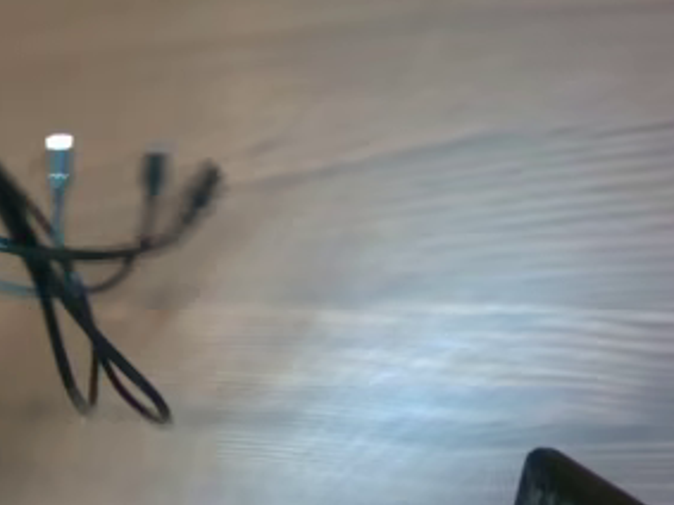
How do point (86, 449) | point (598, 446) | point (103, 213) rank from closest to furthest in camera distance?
point (598, 446), point (86, 449), point (103, 213)

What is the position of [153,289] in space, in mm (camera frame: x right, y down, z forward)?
(-135, 27, 556)

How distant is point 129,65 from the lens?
0.602 metres

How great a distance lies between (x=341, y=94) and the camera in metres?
0.571

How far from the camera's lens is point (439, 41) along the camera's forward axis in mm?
570

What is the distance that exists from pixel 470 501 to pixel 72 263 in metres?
0.321

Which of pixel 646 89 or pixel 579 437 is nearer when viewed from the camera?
pixel 579 437

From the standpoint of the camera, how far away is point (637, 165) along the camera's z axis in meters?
0.533

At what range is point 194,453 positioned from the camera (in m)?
0.526

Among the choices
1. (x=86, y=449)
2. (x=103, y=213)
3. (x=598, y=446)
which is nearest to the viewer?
(x=598, y=446)

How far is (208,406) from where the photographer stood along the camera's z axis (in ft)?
1.744

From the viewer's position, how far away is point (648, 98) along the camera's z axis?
54.2 cm

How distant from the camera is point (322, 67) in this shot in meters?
0.578

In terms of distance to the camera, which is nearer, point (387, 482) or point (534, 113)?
point (387, 482)

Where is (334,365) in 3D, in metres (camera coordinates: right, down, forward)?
(-0.004, 0.075, 0.528)

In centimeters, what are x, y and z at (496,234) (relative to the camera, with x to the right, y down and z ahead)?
(10.2, -1.3, 53.4)

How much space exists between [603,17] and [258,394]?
0.351m

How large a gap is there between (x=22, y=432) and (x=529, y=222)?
1.262ft

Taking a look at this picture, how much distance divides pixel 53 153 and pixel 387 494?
1.165ft

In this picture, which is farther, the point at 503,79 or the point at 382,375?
the point at 503,79

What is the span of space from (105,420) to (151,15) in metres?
0.322

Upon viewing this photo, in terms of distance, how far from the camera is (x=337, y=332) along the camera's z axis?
20.97 inches

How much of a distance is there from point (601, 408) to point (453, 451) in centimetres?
9.1
